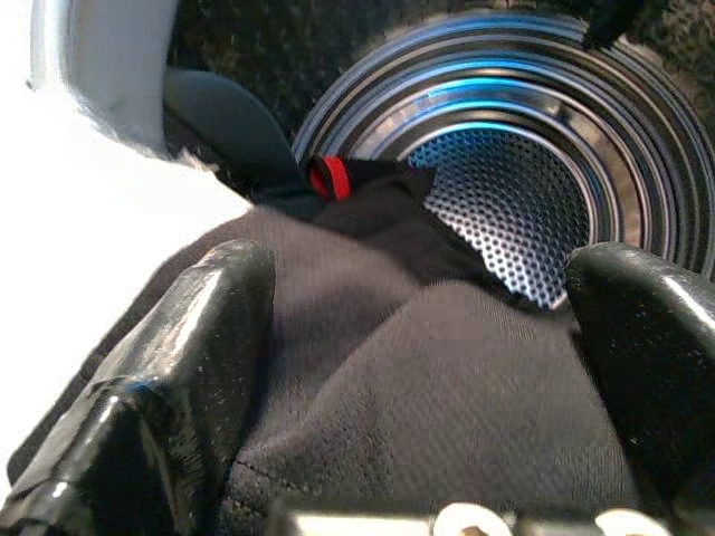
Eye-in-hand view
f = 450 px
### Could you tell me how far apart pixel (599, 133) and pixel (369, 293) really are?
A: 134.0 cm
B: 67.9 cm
B

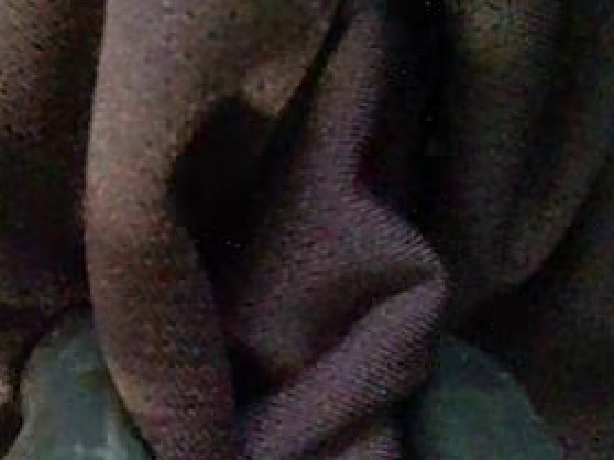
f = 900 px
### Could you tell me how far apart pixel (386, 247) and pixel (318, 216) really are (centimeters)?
0.6 cm

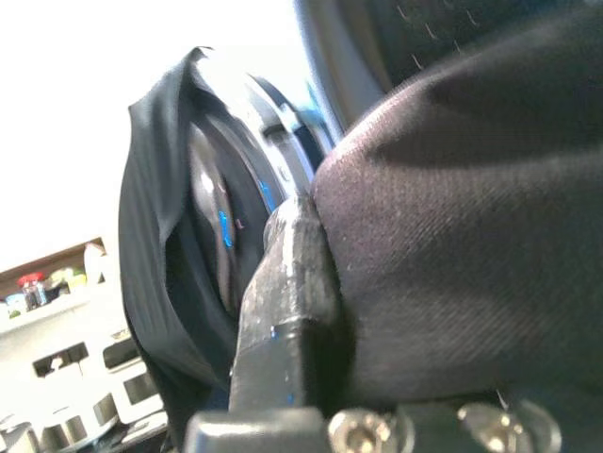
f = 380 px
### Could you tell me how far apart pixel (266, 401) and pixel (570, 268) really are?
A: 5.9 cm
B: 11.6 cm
A

